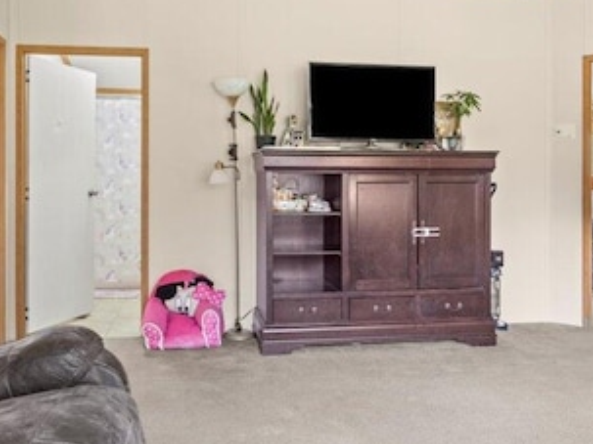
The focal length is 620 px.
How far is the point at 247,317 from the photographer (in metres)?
4.48

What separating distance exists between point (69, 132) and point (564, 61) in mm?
3825

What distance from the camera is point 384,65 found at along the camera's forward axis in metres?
4.38

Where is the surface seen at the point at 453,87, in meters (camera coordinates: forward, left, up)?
(4.69, -1.19, 1.03)

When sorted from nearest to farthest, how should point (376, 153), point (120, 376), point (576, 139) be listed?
1. point (120, 376)
2. point (376, 153)
3. point (576, 139)

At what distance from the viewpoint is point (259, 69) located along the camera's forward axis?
4394 mm

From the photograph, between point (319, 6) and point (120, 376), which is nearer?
point (120, 376)

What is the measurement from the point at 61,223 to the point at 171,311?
1.17 meters

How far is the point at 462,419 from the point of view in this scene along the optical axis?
290 cm

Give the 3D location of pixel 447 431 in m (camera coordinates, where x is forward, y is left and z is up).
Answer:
(2.76, -0.65, -0.90)

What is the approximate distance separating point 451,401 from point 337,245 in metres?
1.36

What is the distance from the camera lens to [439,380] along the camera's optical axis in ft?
11.3

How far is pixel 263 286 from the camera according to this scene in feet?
13.3

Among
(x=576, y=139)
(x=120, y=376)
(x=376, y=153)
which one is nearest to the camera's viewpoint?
(x=120, y=376)

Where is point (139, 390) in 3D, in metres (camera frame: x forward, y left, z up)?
(3.26, 0.82, -0.87)

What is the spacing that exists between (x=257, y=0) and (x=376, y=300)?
2.27 m

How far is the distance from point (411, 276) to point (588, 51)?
2.20 meters

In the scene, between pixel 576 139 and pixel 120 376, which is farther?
pixel 576 139

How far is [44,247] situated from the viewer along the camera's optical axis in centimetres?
437

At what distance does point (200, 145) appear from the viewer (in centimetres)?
436

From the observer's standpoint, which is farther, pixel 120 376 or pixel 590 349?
pixel 590 349

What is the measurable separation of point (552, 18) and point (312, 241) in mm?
2590

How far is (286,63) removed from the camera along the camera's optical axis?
443 centimetres
